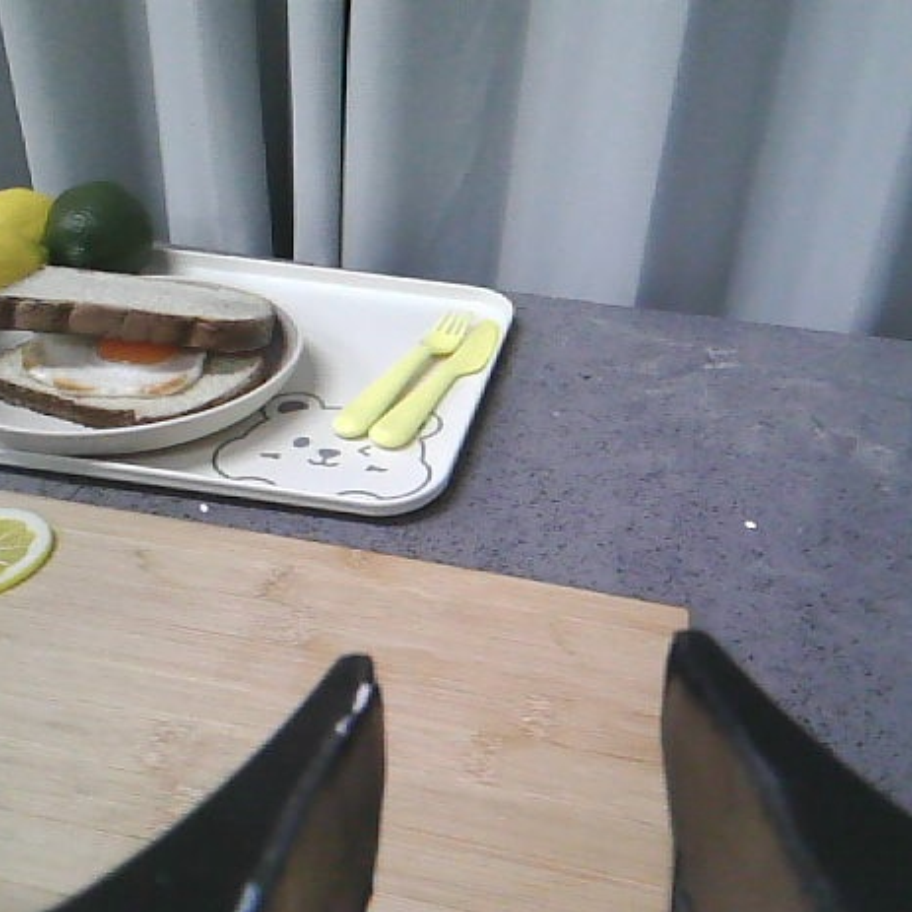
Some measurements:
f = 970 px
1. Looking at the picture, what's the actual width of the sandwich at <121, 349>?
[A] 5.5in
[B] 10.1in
A
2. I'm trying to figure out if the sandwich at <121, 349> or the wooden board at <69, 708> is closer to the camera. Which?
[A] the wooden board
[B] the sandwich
A
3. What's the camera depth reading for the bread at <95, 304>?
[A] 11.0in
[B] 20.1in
B
